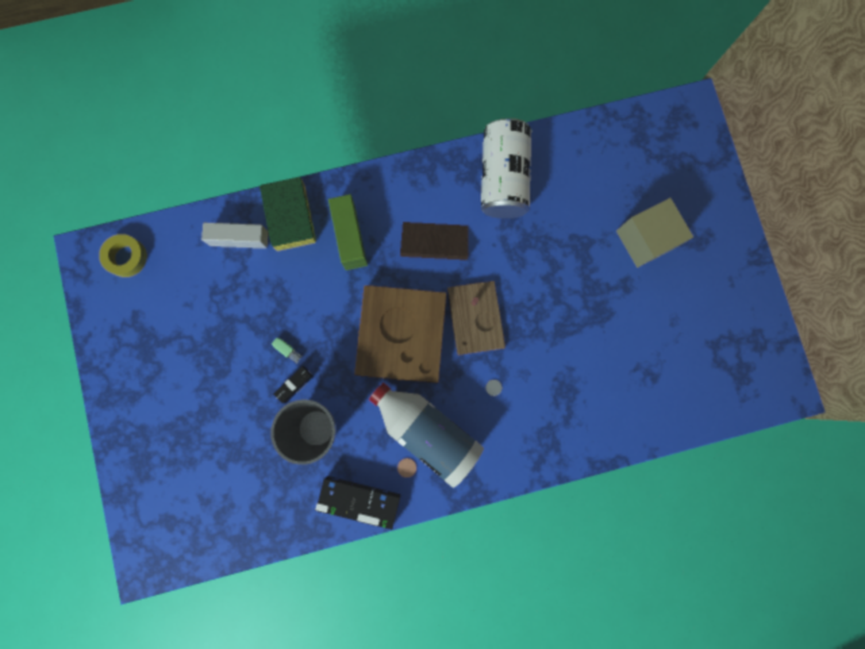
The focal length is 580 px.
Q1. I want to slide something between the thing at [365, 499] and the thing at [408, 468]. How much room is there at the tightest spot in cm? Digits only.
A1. 2.2

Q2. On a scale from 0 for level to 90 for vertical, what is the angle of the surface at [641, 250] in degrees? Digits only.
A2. 89

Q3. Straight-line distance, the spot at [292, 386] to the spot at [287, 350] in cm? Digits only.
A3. 5.0

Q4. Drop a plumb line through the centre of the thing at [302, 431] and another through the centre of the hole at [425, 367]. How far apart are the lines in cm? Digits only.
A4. 16.7

